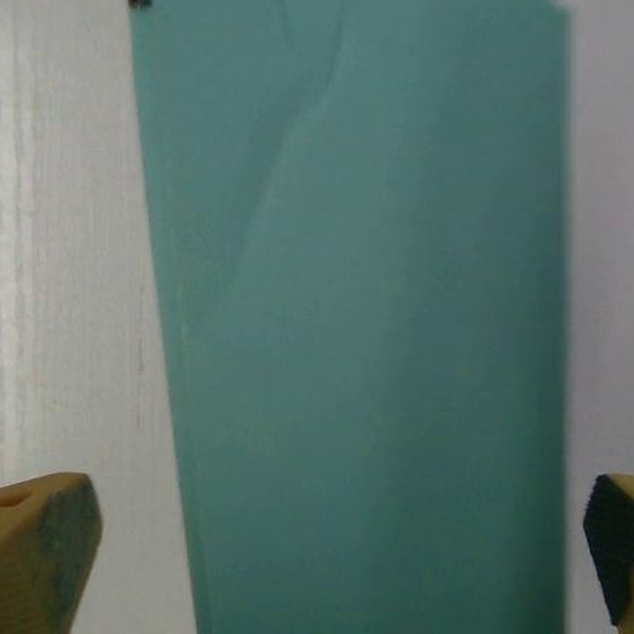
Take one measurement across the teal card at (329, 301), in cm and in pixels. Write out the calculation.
Physical size ≈ 12.0 cm
Edge pixels: (160, 301), (562, 301)
Size in the image = 562 - 160 = 402 px
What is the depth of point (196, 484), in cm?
15.6
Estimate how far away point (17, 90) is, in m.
0.143
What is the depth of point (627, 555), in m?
0.082
